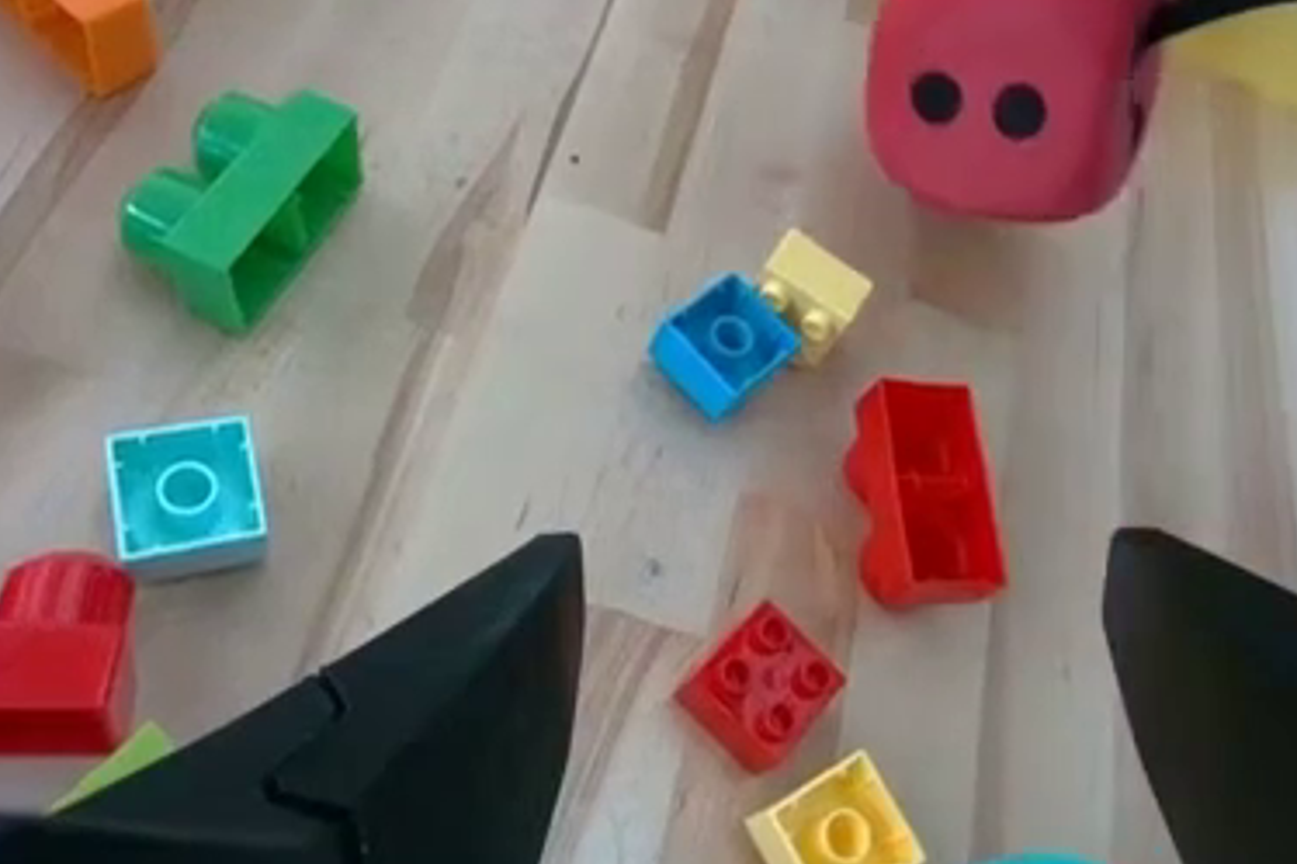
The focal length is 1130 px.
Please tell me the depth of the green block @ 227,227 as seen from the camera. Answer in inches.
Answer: 11.4in.
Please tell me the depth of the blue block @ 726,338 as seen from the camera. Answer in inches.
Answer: 13.6in.
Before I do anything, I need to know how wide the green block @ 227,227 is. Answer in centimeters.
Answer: 4.2cm.
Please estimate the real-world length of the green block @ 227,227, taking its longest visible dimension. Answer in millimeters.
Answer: 66mm.
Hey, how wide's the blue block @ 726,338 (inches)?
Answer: 1.5in.
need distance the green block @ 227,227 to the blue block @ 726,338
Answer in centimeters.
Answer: 14.3cm.
